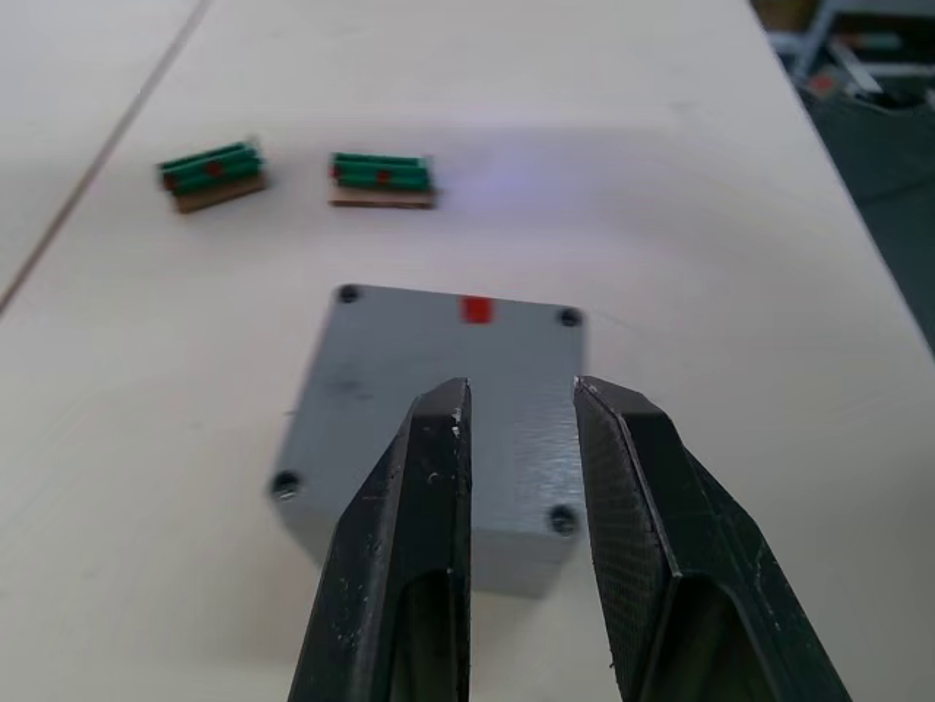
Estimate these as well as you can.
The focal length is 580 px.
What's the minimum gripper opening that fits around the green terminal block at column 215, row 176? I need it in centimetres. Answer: ~2.4 cm
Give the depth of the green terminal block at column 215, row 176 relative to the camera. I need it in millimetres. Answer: ~266 mm
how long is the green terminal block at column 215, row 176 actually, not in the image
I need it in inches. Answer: ~1.8 in
